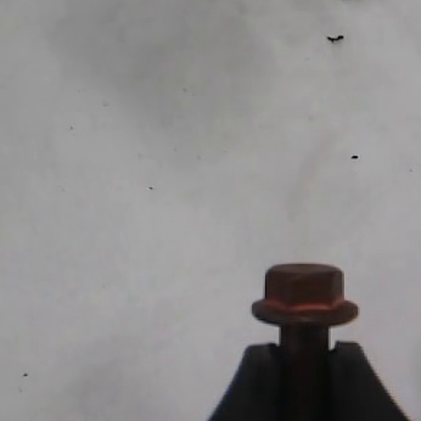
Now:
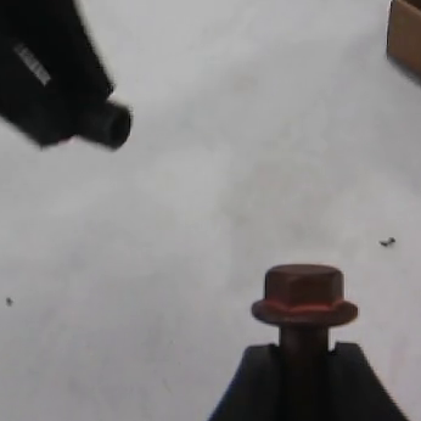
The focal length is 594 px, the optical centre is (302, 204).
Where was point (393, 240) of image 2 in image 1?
[342, 37]
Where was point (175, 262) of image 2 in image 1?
[99, 11]
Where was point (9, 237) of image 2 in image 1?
out of view
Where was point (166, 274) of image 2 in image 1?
[86, 22]
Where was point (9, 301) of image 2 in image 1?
out of view
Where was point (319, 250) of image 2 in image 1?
[263, 33]
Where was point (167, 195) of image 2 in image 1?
out of view
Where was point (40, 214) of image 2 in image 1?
out of view
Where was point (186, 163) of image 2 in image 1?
out of view
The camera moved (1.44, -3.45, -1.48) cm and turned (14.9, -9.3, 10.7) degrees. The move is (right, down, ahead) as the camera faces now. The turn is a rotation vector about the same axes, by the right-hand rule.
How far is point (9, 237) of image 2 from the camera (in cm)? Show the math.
Match in image 1: out of view, so can't triangulate
Depth ≈ 38.5 cm
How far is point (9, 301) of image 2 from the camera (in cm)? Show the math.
Match in image 1: out of view, so can't triangulate
Depth ≈ 36.7 cm
